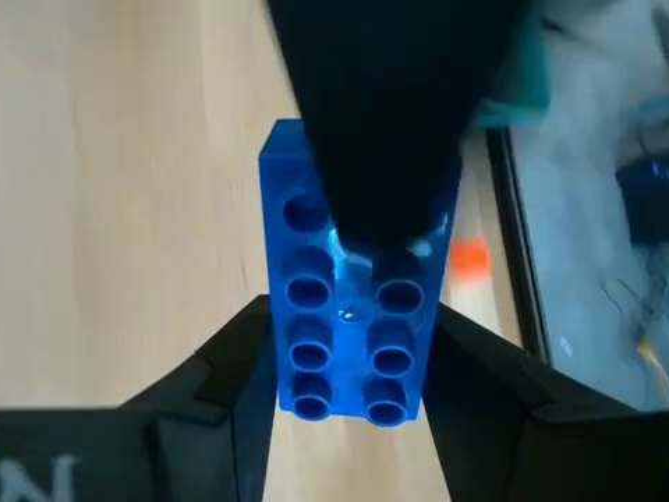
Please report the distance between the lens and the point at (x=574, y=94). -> approximately 2.563 meters
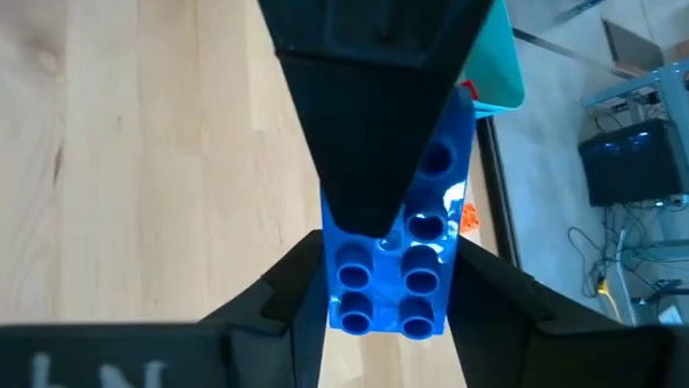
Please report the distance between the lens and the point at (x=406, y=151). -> approximately 0.063 meters
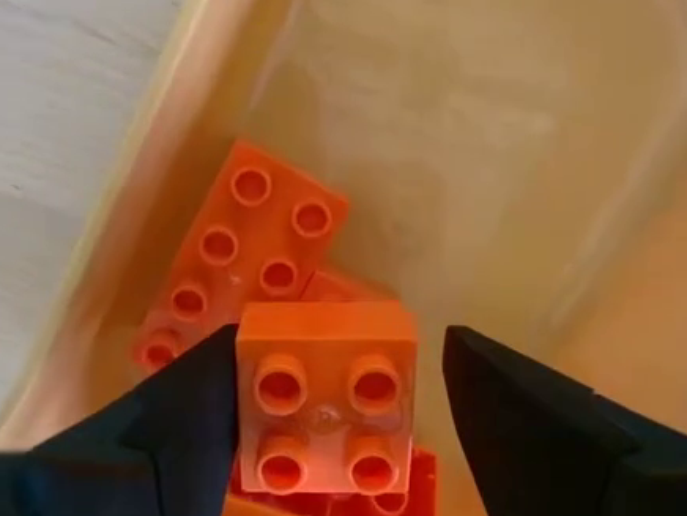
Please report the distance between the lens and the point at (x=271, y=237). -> approximately 0.128 meters
